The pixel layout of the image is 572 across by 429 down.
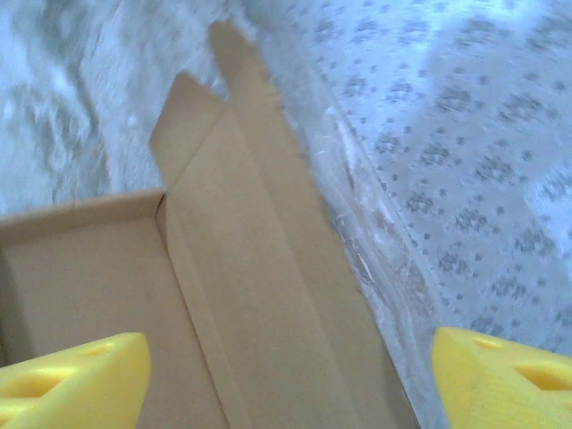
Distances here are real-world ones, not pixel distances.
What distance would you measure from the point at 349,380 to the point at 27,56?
1.481 feet

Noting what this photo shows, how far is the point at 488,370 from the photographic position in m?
0.069

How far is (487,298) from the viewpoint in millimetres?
558

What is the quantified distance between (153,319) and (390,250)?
0.374 m

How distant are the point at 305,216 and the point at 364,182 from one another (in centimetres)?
42.2

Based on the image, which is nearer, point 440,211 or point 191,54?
point 191,54

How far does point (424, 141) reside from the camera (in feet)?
1.812

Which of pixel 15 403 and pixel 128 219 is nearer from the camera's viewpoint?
pixel 15 403

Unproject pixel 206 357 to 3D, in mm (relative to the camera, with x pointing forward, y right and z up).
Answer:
(363, -85, -149)

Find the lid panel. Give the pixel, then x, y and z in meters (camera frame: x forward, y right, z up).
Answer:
[259,267], at (0.241, -0.019, -0.036)

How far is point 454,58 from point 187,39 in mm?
378

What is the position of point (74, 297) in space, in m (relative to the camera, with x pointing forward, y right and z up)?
(0.324, -0.199, -0.077)

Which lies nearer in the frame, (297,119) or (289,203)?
(289,203)

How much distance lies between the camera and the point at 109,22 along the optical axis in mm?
442

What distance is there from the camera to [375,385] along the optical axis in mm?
178

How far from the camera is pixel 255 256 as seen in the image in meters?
0.242

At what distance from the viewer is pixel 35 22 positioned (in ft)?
1.289

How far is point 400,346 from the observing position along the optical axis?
51.0cm
